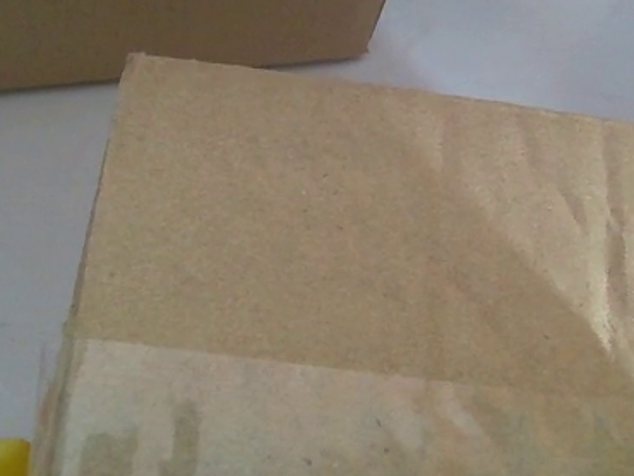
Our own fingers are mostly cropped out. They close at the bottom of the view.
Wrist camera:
1. depth from camera for the cardboard at (412, 350)
Tell me briefly.
Somewhere near 9.5 cm.
2. Operator question: how far should I jog the arm left/right and up/down to center on the cardboard at (412, 350)? Answer in a sentence.
Correction is 0.6 cm to the right and 1.4 cm up.
